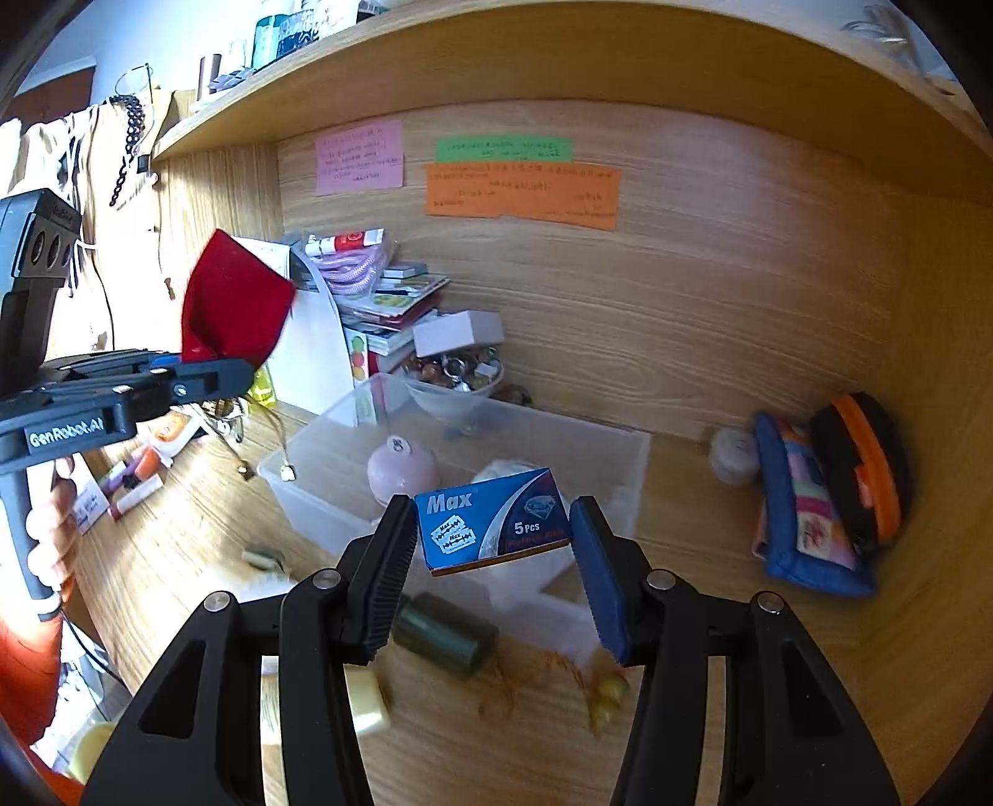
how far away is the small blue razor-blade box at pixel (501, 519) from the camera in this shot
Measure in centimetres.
about 11.6 cm
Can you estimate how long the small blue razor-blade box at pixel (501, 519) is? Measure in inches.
about 1.8 in
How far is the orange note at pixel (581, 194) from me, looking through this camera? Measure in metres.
about 0.311 m
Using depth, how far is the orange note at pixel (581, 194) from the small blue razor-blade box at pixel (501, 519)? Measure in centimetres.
about 31.8 cm
